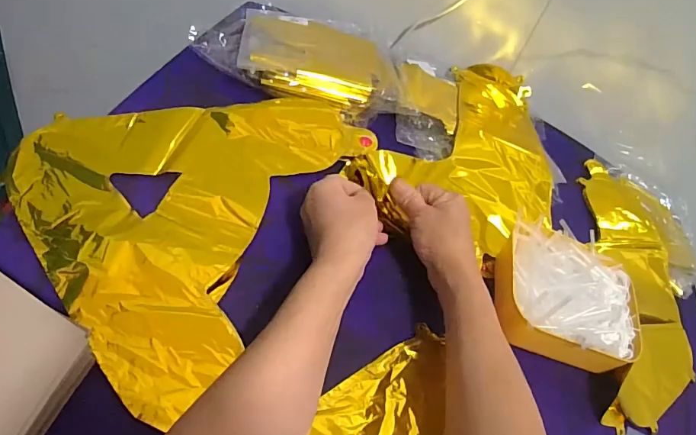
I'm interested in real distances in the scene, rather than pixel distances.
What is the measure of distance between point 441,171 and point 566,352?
25.9 cm

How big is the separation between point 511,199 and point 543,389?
24.1 cm

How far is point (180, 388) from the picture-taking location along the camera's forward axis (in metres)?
0.332

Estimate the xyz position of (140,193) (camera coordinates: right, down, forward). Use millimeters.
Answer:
(-207, -27, 438)

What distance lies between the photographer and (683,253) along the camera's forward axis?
2.071 ft

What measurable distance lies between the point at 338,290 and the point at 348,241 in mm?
43

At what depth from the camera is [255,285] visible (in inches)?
16.51

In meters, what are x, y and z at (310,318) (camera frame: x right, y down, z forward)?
(-0.028, 0.076, 0.346)

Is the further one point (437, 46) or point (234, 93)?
point (437, 46)

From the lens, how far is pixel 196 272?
1.297 ft

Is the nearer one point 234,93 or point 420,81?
point 234,93

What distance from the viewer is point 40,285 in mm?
344

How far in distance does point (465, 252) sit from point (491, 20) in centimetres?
44.0

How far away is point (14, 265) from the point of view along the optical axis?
1.161ft

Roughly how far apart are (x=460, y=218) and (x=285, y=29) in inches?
16.41

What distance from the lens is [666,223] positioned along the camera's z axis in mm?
665

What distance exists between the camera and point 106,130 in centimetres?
47.4

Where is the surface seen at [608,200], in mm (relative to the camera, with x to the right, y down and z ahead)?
(415, -35, 661)

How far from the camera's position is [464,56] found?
2.411 ft

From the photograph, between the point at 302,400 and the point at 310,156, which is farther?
the point at 310,156

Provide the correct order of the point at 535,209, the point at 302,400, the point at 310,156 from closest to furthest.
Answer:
1. the point at 302,400
2. the point at 310,156
3. the point at 535,209

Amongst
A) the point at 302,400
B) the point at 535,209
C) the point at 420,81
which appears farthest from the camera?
the point at 420,81

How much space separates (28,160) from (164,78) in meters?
0.214
